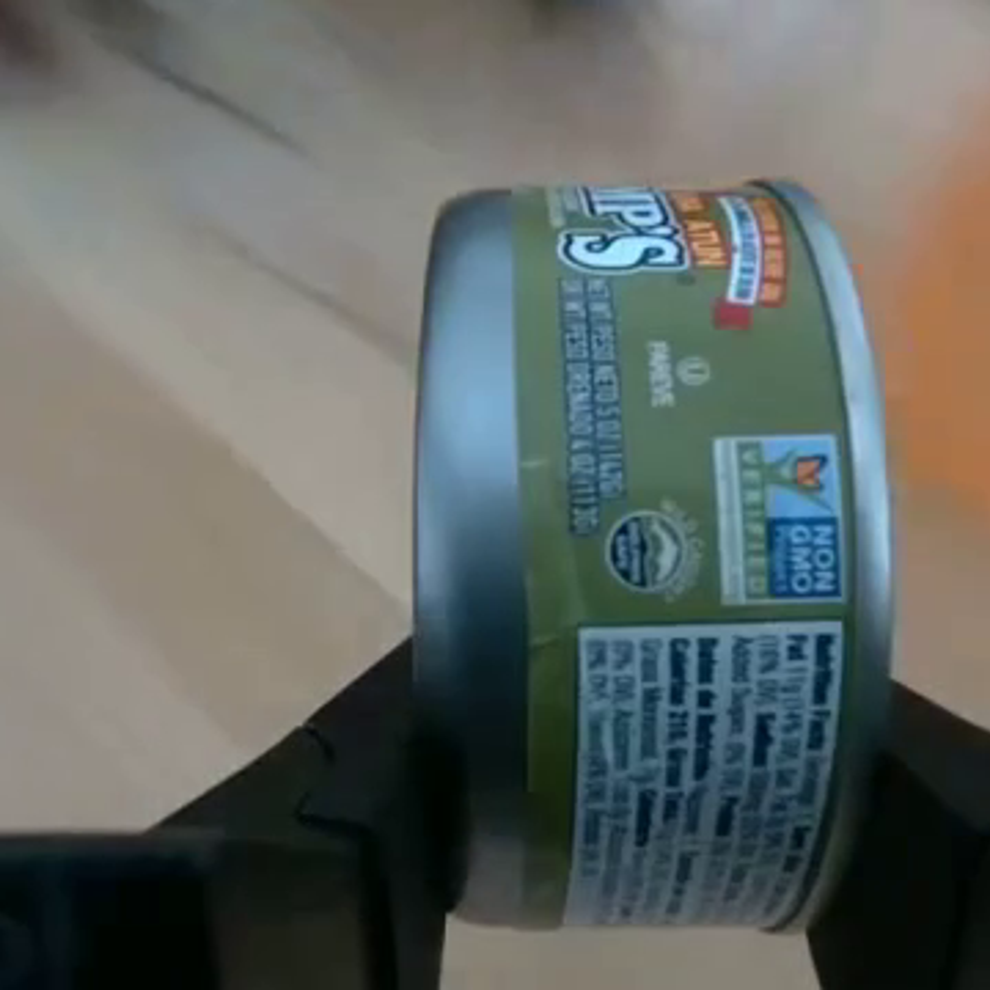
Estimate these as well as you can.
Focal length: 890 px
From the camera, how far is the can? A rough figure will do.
69 mm

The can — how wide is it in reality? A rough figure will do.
37 mm

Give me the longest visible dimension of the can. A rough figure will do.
68 mm

